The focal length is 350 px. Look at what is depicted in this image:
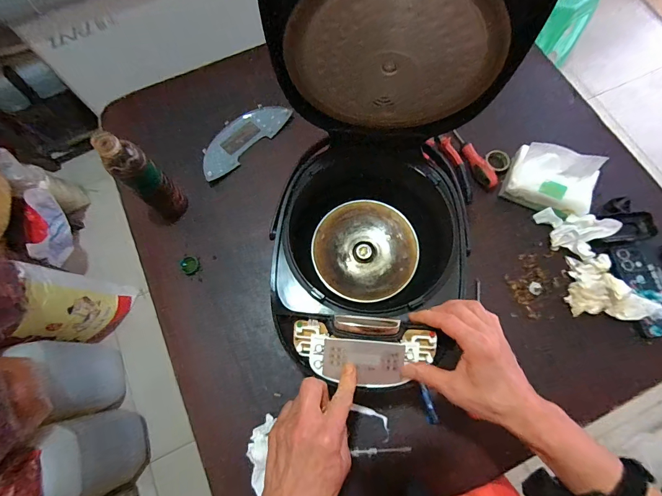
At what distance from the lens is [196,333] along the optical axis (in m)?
0.592

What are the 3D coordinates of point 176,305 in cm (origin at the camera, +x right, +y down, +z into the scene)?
(-27.2, 10.2, 60.7)

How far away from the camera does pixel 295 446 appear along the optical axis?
0.347m

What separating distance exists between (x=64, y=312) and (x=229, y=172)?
813mm

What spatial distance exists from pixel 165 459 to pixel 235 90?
1.274 m

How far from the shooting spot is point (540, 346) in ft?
1.914

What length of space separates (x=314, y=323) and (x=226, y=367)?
0.246m

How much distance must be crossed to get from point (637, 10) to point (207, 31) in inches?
81.20

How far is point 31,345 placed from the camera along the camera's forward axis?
3.126ft

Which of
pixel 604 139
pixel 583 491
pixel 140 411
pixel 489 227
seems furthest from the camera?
pixel 140 411

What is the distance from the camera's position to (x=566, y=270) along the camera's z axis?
617mm

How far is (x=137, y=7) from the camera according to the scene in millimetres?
1029

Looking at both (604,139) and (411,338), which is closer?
(411,338)

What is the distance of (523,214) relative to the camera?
66.0 cm

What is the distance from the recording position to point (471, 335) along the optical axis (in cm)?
36.9

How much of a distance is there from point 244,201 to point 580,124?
2.384ft

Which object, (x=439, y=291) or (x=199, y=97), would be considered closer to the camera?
(x=439, y=291)

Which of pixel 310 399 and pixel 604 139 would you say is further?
pixel 604 139

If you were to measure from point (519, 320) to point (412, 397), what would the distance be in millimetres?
226

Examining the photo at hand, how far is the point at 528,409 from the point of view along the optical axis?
13.50 inches

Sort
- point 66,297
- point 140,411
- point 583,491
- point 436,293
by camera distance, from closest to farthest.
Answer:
point 583,491
point 436,293
point 66,297
point 140,411

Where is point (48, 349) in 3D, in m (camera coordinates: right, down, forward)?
(-0.826, 0.298, 1.010)

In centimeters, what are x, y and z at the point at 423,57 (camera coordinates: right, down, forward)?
(10.0, -20.7, 37.6)
